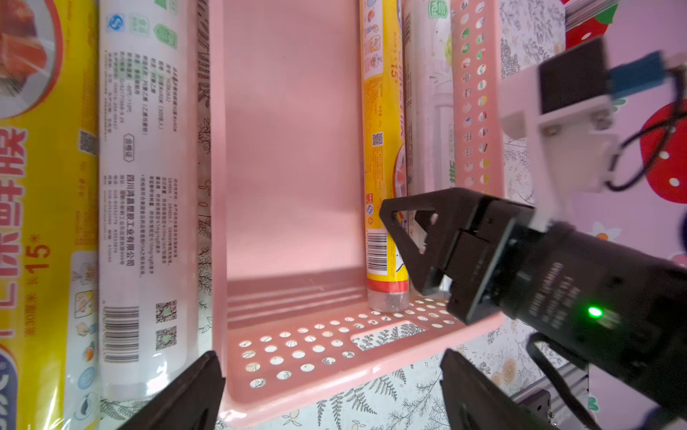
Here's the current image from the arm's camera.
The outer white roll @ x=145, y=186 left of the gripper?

yes

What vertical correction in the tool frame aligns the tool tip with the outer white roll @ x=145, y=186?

up 1.8 inches

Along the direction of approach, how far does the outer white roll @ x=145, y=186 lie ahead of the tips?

2.4 inches

